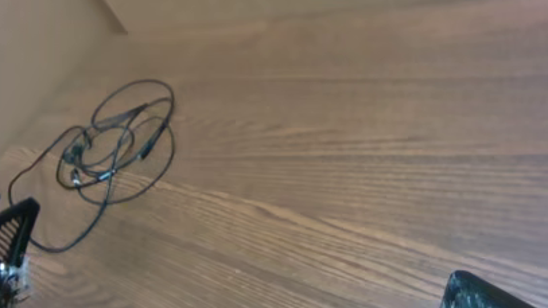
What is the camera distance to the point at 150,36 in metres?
0.982

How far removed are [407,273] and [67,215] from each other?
50.3 cm

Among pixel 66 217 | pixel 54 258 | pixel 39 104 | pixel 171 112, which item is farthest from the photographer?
pixel 39 104

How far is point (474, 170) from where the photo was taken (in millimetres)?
435

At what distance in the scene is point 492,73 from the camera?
50.5 cm

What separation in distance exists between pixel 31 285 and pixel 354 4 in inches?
24.91

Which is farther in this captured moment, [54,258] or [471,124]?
[54,258]

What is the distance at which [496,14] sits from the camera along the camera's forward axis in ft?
1.848

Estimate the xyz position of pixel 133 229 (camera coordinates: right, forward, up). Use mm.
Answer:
(-186, 570, -100)

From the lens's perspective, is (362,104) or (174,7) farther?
(174,7)

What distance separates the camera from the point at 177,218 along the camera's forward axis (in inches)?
21.75

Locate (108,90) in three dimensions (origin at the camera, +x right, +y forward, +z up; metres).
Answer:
(-0.347, 0.880, 0.132)

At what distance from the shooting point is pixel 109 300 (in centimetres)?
50.7

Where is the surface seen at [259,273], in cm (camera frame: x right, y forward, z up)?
(-1.6, 45.3, -12.2)

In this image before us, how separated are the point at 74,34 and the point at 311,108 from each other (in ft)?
2.369

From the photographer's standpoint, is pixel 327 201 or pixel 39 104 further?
pixel 39 104

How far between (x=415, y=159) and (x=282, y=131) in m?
0.179

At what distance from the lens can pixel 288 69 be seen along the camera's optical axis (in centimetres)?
66.8

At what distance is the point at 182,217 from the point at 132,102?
0.343m

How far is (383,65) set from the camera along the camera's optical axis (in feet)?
1.922

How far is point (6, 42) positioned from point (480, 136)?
0.926 meters

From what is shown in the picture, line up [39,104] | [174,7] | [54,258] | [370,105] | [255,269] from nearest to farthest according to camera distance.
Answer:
[255,269], [370,105], [54,258], [174,7], [39,104]

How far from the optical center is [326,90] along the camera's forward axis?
598mm
